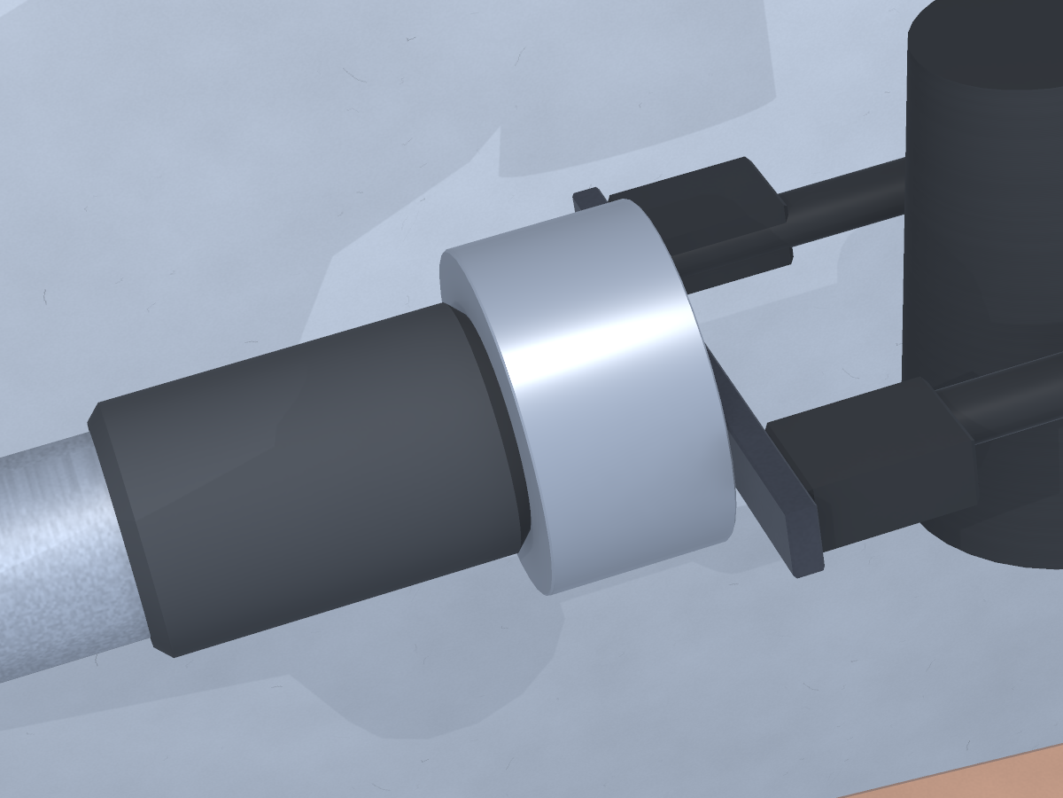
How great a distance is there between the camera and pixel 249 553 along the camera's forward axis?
1.785 feet

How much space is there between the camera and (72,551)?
0.54 m

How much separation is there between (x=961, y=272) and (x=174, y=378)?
32.7 cm

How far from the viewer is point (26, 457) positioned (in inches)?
21.86

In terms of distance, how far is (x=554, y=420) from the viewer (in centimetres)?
54.2

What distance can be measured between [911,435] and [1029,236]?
0.163 feet

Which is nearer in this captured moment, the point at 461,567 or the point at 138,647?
the point at 461,567

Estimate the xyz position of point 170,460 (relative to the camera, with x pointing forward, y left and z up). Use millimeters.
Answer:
(543, 65, -11)

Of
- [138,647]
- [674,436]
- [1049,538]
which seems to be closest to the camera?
[674,436]

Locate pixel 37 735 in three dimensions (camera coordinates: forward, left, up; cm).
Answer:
(93.3, 15.4, -10.5)

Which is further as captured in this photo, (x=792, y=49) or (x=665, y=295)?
(x=792, y=49)

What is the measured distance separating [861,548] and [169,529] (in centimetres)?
48.4

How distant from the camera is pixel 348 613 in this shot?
93.6 cm

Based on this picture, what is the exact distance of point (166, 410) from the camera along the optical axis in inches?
21.68

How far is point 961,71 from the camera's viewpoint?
556mm

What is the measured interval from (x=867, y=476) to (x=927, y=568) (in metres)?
0.49

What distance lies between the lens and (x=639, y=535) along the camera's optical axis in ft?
1.83

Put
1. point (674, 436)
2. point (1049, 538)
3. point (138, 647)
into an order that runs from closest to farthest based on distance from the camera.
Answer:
point (674, 436)
point (1049, 538)
point (138, 647)

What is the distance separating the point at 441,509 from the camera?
55.1 centimetres

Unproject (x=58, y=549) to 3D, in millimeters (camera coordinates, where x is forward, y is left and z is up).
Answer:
(542, 85, -27)

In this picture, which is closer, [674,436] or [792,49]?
[674,436]

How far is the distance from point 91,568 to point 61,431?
12.04 inches
